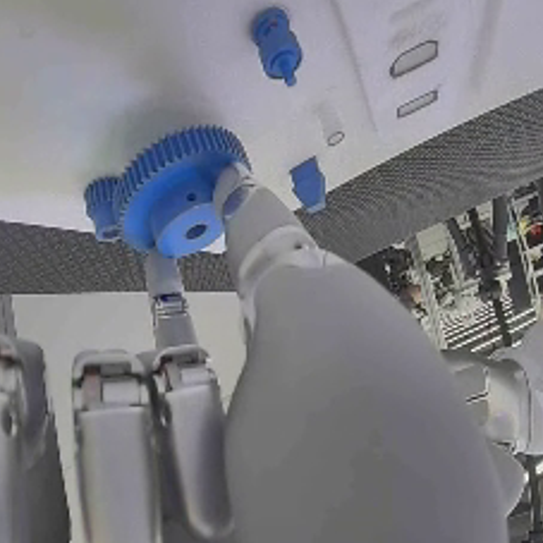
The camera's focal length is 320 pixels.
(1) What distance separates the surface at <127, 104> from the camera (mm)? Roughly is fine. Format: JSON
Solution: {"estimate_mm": 113}
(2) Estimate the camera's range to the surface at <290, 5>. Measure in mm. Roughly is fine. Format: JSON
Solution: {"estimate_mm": 100}
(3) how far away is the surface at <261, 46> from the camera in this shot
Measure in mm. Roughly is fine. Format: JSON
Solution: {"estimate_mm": 103}
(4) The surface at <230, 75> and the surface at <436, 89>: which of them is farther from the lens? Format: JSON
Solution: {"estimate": "surface at <436, 89>"}
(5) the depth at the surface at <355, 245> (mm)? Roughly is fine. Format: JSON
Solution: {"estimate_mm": 503}
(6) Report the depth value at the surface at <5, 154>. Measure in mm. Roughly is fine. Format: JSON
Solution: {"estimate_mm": 100}
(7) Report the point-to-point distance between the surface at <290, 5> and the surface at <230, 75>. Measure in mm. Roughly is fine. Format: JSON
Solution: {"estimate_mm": 33}
